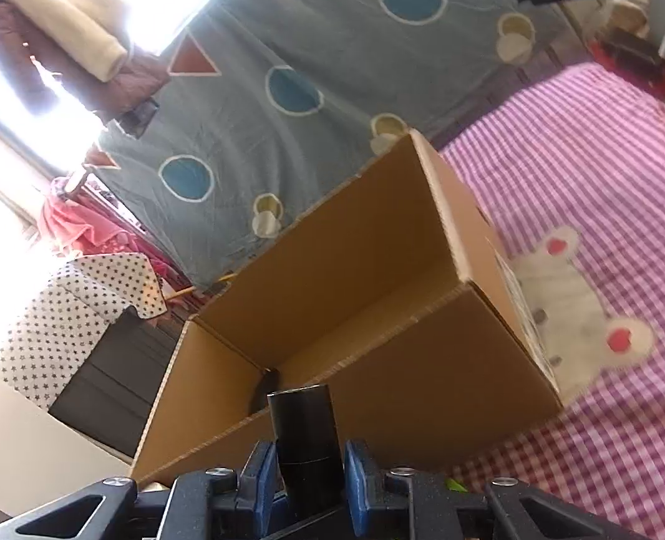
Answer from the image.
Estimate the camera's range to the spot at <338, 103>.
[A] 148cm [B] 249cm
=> A
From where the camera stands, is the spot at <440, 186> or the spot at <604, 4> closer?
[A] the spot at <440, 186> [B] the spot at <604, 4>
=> A
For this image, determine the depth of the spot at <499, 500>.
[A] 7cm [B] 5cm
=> A
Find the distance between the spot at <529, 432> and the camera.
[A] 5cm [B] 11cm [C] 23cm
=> C
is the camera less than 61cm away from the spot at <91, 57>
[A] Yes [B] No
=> B
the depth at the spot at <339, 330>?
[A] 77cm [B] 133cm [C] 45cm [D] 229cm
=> C
